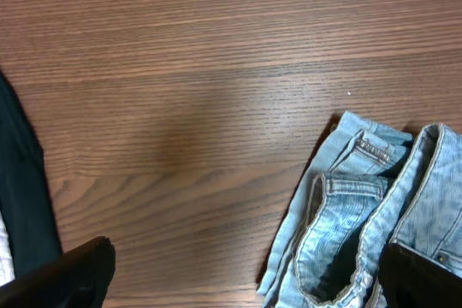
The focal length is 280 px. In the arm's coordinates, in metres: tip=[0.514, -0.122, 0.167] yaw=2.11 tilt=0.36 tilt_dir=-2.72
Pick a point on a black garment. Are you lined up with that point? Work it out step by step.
Black garment: pixel (14, 150)
Where the gripper would land: (240, 171)
Error right in the image ~ -0.204 m
Error up in the image ~ 0.021 m
Image right, in the arm's axes = (cos(yaw), sin(yaw)) = (cos(2.11), sin(2.11)) = (-0.513, 0.858)
Image up, in the arm's axes = (-sin(yaw), cos(yaw)) = (-0.858, -0.513)
Move = error right * image right + error up * image up = -0.204 * (-0.513, 0.858) + 0.021 * (-0.858, -0.513) = (0.087, -0.186) m
Goal = tip + move = (0.514, -0.122) + (0.087, -0.186) = (0.601, -0.308) m
Distance to move = sqrt(0.087**2 + (-0.186)**2) = 0.205 m
Lined up (within 0.02 m)? 0.205 >= 0.02, so no
